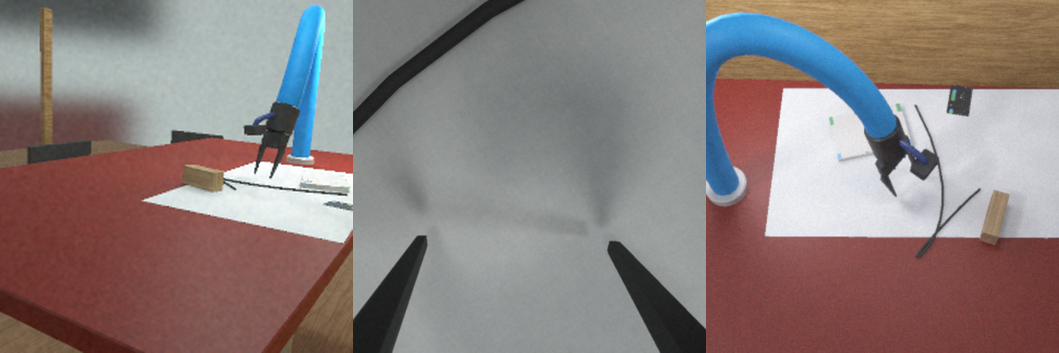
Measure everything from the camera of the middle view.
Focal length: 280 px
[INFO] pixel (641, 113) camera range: 12.0cm
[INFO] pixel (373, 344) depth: 6.1cm
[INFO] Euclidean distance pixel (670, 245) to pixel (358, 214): 13.1cm
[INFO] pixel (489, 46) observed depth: 11.2cm
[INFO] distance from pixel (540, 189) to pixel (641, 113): 4.9cm
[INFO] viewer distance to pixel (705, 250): 12.7cm
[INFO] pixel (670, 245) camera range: 12.6cm
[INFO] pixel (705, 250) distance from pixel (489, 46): 12.0cm
